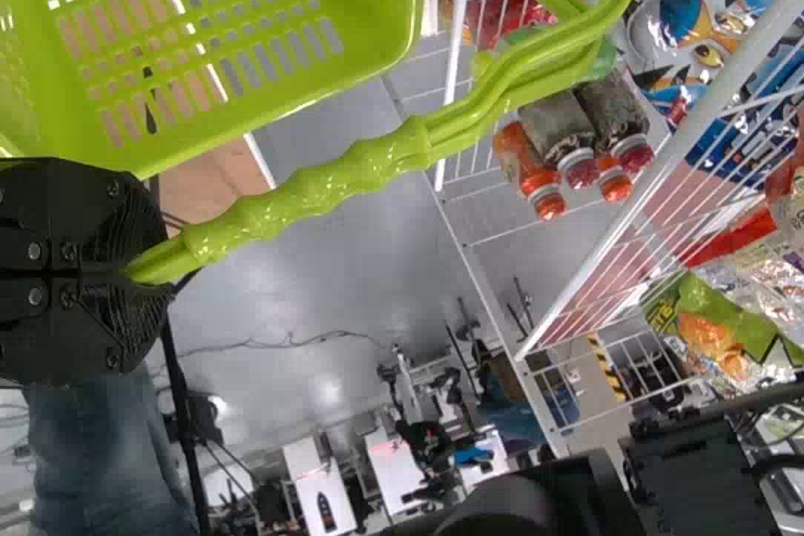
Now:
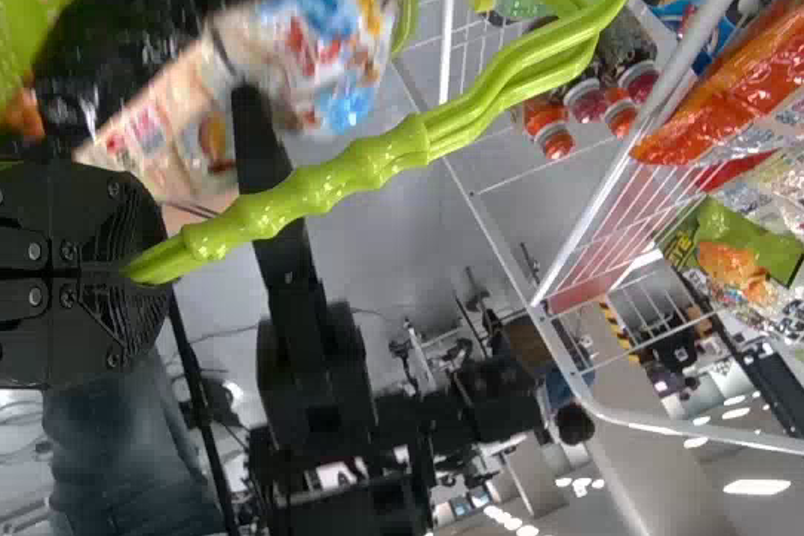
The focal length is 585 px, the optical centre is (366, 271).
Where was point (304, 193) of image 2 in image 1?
moved
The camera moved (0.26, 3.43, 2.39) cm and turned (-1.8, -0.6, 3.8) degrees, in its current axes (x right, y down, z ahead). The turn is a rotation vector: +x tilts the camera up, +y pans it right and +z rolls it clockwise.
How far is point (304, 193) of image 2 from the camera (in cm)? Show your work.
Match in image 1: it moved, so can't triangulate
Estimated depth ≈ 17.4 cm
